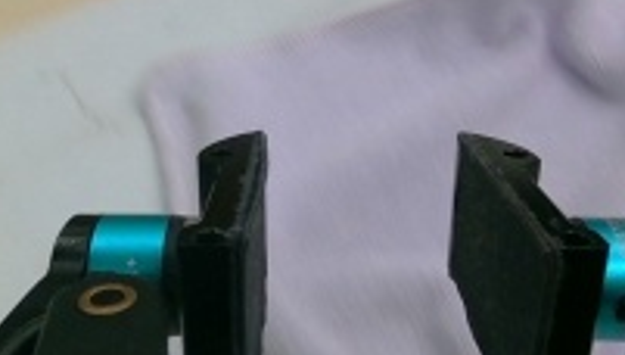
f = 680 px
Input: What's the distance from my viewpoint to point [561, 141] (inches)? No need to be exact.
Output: Looks like 10 inches.
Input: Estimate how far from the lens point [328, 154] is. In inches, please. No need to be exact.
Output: 9 inches.
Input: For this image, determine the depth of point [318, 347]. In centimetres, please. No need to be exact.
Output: It's 20 centimetres away.
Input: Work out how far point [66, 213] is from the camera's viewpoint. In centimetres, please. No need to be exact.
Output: About 22 centimetres.
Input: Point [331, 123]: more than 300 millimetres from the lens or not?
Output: no
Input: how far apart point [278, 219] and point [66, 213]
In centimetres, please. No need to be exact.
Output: Estimated: 7 centimetres.
